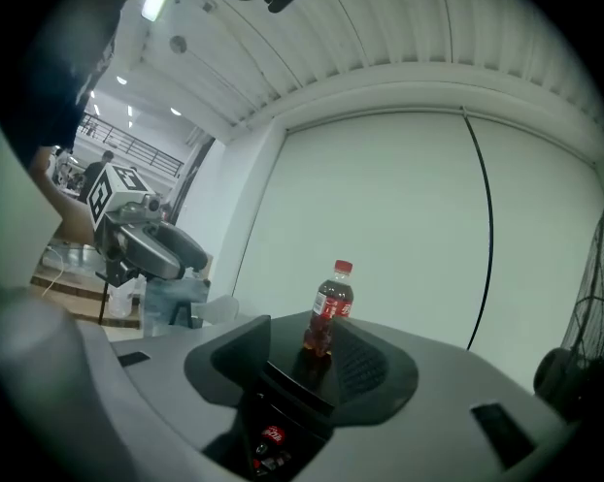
which is nearer, point (194, 236) or point (278, 244)
=> point (278, 244)
Tell me how much more distant point (259, 244) is than point (370, 368). No need to be exact.
=> 117 cm
Which would the camera see as farther away: point (175, 184) or point (323, 152)?
=> point (175, 184)
what depth is point (318, 119) at
No need to be exact.
=> 127 cm
